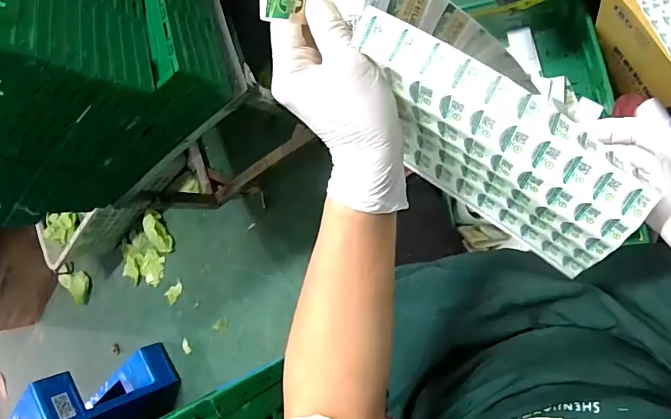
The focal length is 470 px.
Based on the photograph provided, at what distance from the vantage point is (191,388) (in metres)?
1.453

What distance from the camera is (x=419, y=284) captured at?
56.0 centimetres

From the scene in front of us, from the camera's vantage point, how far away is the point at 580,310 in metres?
0.428

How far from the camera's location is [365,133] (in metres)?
0.283

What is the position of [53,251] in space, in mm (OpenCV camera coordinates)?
(-1010, 84, 1444)

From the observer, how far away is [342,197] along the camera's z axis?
315 millimetres

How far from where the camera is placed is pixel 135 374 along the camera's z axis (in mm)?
1437

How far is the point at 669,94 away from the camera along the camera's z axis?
2.151ft

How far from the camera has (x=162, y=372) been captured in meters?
1.435

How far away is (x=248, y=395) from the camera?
512 mm

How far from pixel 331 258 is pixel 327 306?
3.4cm

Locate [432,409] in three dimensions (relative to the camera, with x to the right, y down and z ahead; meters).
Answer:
(0.101, 0.221, 0.482)

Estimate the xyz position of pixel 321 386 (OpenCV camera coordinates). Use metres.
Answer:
(-0.014, 0.127, 0.329)
